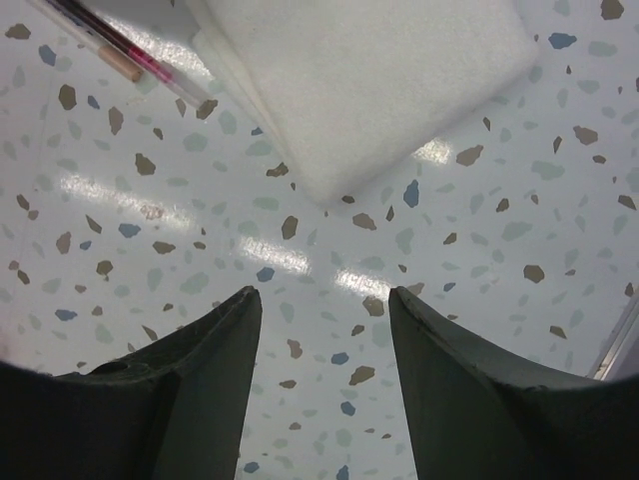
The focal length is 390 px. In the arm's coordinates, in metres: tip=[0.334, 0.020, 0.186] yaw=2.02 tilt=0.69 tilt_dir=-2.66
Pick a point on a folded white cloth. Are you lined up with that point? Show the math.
Folded white cloth: at (370, 79)
Going straight down, the gripper lands at: (332, 226)
Gap right in the image ≈ 0.028 m
Gap up in the image ≈ 0.106 m
Image right, in the arm's axes = (cos(yaw), sin(yaw)) = (cos(2.02), sin(2.02)) = (-0.434, 0.901)
Image up, in the arm's axes = (-sin(yaw), cos(yaw)) = (-0.901, -0.434)
Move = gap right × image right + gap up × image up = 0.028 × (-0.434, 0.901) + 0.106 × (-0.901, -0.434) = (-0.108, -0.021) m
New position = tip + move = (0.334, 0.020) + (-0.108, -0.021) = (0.226, -0.001) m
Length of the move = √((-0.108)² + (-0.021)²) = 0.110 m
Lined up (within 0.02 m)? 0.110 ≥ 0.02, so no
